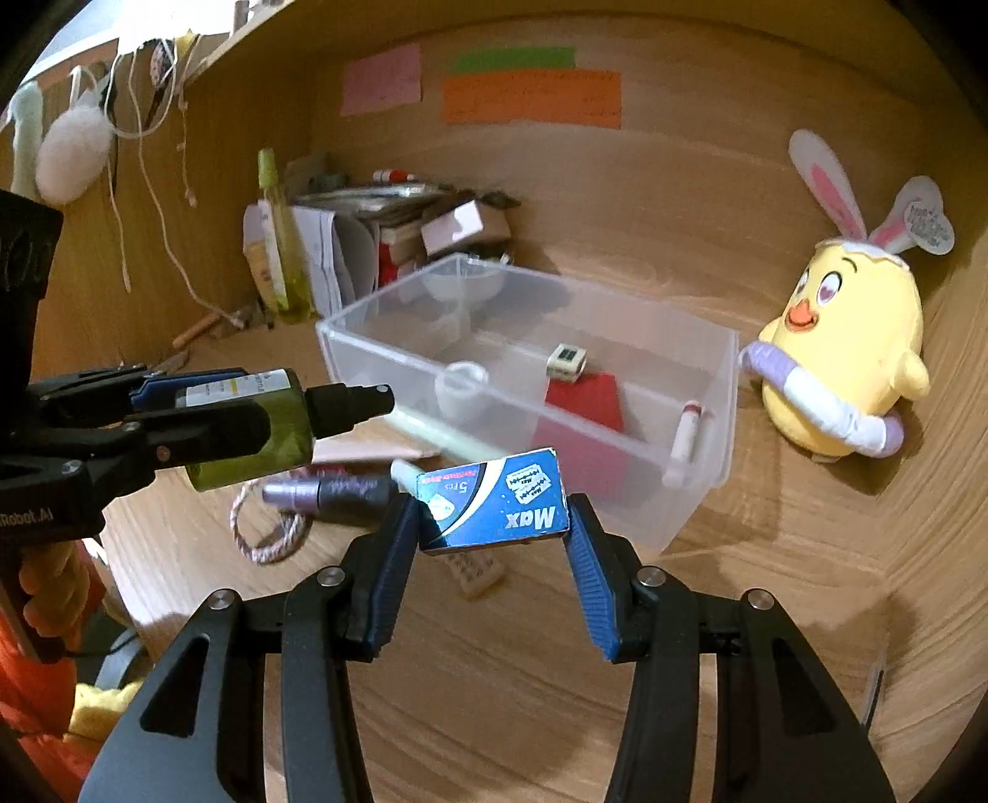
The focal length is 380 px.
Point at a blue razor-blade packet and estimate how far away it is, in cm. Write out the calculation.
Location: (509, 500)
Edges: (424, 516), (564, 489)
Span in pixels = √((564 - 424)² + (516 - 489)²) = 143 px
Actual span ≈ 4.4 cm
Depth = focal length × actual span / span in pixels = 380 × 4.4 / 143 = 11.7 cm
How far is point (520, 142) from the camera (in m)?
0.34
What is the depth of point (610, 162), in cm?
30.9
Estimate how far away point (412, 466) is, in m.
0.22
